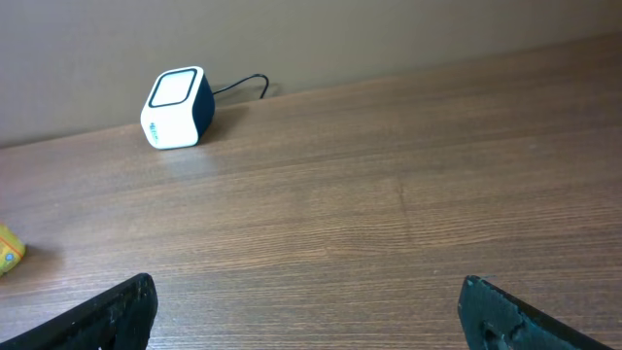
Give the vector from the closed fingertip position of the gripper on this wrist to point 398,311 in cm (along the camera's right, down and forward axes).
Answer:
(6.5, 6.4, 13.0)

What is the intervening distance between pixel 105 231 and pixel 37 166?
0.316 m

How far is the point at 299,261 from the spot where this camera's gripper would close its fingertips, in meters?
0.187

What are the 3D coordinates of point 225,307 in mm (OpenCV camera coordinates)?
(-67, 109, 255)

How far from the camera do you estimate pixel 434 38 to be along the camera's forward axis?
537mm

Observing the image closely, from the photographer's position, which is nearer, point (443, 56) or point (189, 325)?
point (189, 325)

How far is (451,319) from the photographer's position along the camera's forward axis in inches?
8.41

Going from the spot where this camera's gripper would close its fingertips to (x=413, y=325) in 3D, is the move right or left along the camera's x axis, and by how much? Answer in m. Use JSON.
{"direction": "right", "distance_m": 0.073}

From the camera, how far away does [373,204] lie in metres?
0.314

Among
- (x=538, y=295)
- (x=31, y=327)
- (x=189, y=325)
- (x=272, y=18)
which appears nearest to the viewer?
(x=538, y=295)

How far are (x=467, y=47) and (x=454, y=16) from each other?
6.1 centimetres

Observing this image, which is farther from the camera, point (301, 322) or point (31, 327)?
point (31, 327)

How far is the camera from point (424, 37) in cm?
53.6

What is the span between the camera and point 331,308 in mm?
237

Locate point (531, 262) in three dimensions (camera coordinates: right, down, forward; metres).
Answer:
(0.168, 0.066, 0.235)

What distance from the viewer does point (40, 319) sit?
28.3 centimetres

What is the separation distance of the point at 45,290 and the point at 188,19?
43.7cm

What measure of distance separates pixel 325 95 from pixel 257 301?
0.385 metres

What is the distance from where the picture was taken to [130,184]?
17.32 inches

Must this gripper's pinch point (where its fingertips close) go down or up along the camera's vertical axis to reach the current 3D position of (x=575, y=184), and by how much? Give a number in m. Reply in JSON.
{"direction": "up", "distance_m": 0.026}

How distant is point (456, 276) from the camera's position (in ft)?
0.778

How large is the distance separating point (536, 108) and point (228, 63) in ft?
1.577

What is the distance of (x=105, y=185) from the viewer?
0.454 metres

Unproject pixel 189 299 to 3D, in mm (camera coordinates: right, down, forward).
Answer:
(-102, 107, 268)

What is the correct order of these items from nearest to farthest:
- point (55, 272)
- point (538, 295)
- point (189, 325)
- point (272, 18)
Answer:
point (538, 295), point (189, 325), point (55, 272), point (272, 18)

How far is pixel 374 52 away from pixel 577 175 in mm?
364
